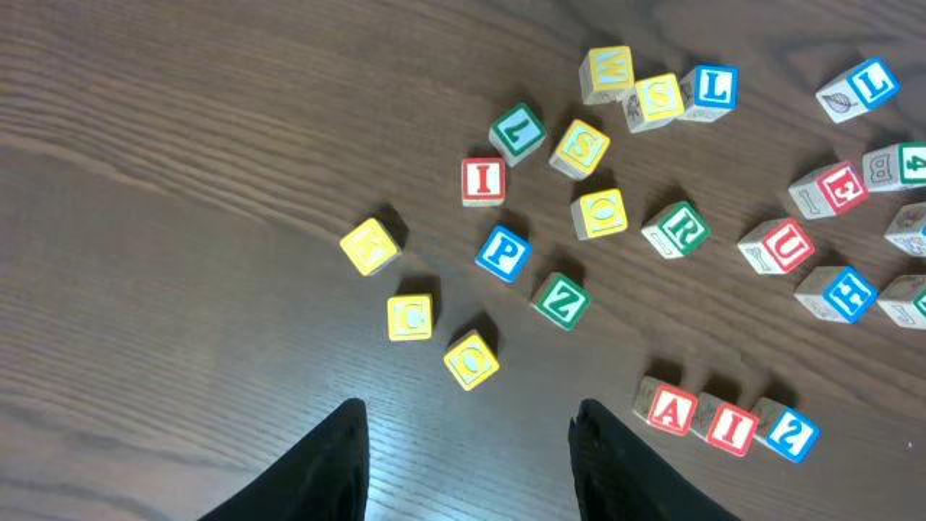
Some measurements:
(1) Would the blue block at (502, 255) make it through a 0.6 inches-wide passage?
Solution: no
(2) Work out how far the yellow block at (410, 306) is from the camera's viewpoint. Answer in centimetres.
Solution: Approximately 32.6 centimetres.
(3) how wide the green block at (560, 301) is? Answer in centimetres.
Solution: Close to 3.4 centimetres.
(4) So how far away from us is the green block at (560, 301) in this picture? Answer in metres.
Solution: 0.330 metres from the camera.
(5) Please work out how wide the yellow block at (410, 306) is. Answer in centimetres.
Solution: Close to 3.0 centimetres.
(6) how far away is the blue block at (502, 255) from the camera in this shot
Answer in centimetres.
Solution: I'd estimate 33.0 centimetres.
